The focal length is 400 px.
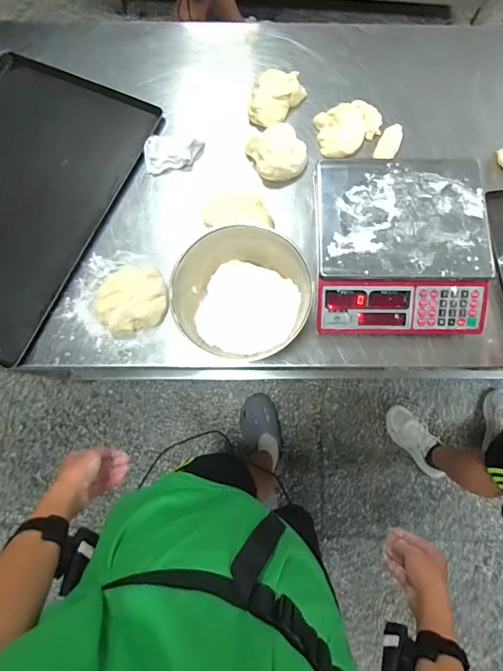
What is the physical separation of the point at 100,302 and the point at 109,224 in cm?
17.0

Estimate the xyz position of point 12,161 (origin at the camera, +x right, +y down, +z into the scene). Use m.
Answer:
(-0.491, -0.361, 0.832)

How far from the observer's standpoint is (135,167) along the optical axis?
31.46 inches

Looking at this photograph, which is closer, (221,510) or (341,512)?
(221,510)

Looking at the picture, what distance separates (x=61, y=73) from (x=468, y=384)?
151.8 cm

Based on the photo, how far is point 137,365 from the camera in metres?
0.751

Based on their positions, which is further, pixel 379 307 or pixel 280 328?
pixel 280 328

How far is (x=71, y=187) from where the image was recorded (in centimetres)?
82.9

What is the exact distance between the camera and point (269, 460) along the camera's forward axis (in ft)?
4.056

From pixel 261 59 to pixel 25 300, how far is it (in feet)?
2.378

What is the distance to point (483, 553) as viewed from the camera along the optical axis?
1.329 meters

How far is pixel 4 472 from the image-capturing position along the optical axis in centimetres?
141.8

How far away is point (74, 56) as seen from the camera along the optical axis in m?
0.867

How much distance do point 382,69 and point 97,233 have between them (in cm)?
71.4

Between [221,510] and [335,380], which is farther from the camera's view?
[335,380]

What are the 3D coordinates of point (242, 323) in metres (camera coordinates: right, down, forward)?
(-0.015, -0.026, 0.763)

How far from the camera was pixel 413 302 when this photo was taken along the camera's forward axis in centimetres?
67.7

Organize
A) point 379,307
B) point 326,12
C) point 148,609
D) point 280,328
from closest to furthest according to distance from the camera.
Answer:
point 148,609 < point 379,307 < point 280,328 < point 326,12

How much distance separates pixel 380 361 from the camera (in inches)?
28.74

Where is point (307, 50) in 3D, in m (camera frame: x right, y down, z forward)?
(0.127, -0.650, 0.851)

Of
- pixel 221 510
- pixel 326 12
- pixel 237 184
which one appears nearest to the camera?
pixel 221 510

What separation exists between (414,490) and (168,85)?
55.26 inches

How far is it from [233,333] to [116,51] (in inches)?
27.51
